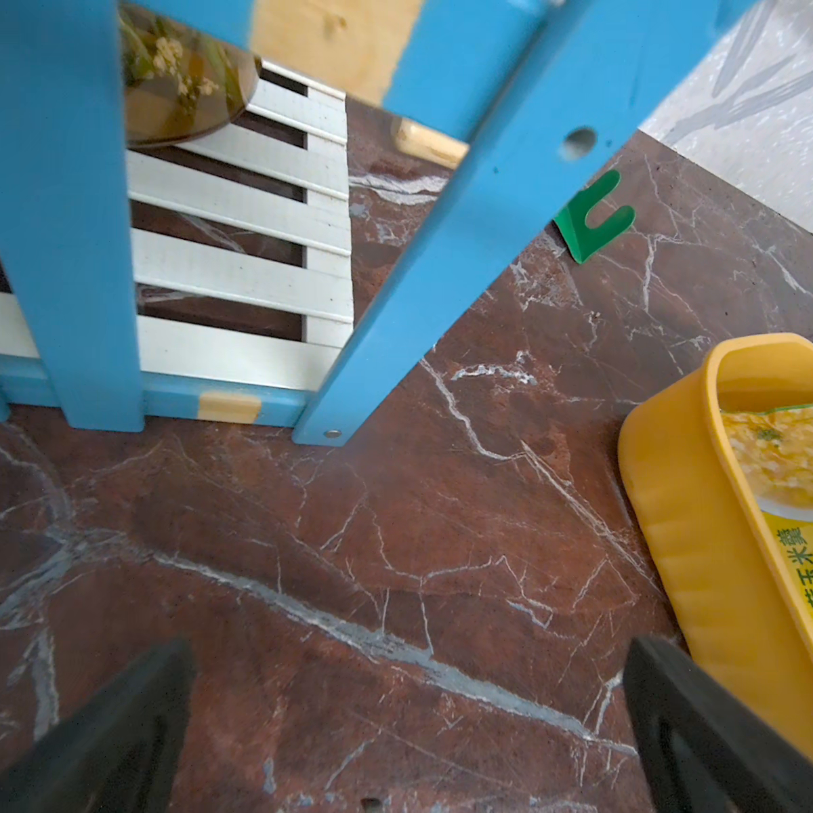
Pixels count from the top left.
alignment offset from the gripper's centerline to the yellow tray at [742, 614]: Right 14 cm, then down 8 cm.
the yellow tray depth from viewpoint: 19 cm.
